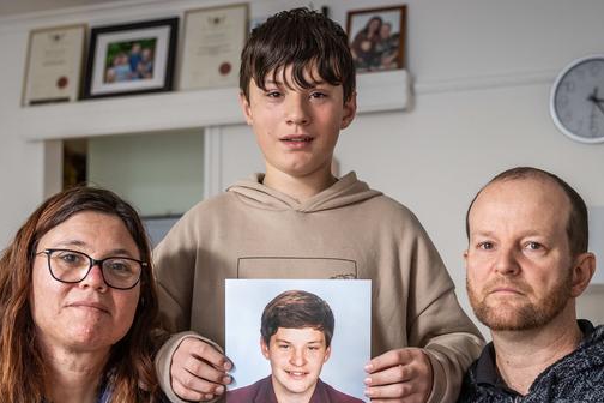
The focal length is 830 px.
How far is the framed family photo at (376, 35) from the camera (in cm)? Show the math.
Edge pixels: (376, 7), (376, 71)
Real span ≈ 31.3 cm
Span in pixels = 71 - 7 = 64 px
Distance = focal length * real span / span in pixels = 830 * 31.3 / 64 = 405.9 cm
